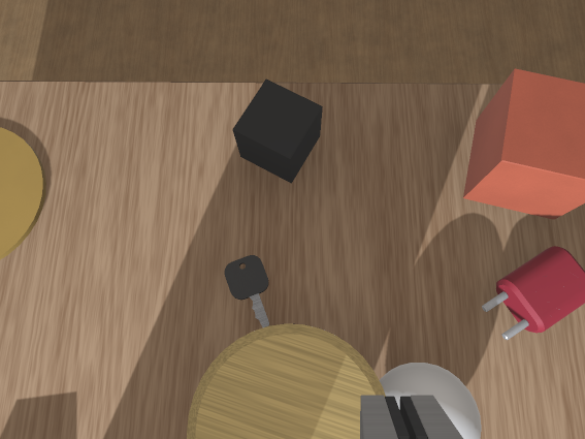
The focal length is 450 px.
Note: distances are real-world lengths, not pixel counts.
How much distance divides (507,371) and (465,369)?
0.080 feet

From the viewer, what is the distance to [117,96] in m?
0.323

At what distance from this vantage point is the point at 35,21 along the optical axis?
4.150 ft

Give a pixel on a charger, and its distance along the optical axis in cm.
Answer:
[543,290], 25.3 cm

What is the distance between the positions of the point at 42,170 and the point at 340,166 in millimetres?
201

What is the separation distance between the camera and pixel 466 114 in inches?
12.37

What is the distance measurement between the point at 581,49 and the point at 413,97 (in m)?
1.189

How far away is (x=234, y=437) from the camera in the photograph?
0.156 meters

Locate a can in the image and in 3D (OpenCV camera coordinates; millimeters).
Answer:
(281, 406), at (-4, 66, 158)

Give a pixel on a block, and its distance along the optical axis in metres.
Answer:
(279,130), 0.268 metres

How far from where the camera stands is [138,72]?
3.971 ft

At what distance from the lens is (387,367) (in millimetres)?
266

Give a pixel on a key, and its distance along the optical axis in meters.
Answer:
[249,283], 0.279 meters

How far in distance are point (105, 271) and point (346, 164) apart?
0.562 ft

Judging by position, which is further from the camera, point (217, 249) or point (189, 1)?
point (189, 1)

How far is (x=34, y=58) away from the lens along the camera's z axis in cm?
122.9

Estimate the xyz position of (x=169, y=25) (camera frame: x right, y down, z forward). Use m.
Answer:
(-0.339, -0.536, 1.254)

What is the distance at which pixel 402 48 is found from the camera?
48.02 inches

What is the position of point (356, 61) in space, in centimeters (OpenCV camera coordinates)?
(17.2, -42.4, 121.0)
